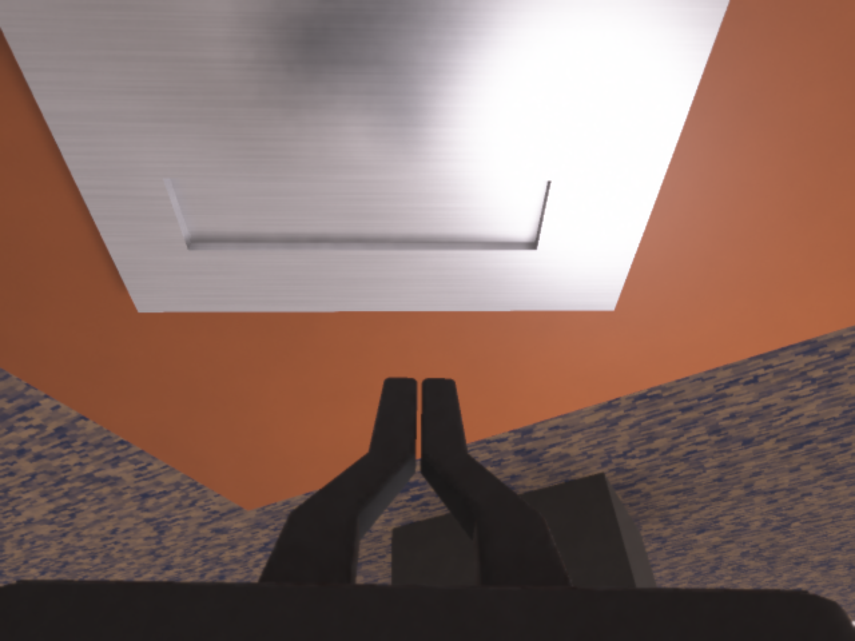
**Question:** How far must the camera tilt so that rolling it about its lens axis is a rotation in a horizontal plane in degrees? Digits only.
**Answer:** 46

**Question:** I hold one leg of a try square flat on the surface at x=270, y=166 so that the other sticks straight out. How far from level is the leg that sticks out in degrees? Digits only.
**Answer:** 90

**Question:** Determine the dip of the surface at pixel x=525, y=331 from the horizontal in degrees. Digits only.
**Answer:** 0

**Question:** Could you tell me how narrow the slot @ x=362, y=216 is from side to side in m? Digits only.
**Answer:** 0.03

